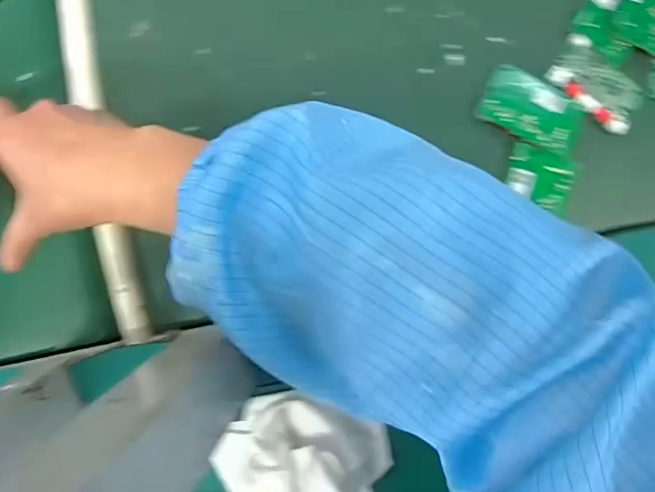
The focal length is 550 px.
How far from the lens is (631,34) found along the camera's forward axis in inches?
11.74

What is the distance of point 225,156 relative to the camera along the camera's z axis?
20.0 centimetres

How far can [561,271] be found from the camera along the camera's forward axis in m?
0.179

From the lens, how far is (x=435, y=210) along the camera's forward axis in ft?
0.635

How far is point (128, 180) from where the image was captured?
0.227 m

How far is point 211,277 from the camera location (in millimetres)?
207

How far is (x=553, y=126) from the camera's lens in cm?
31.0
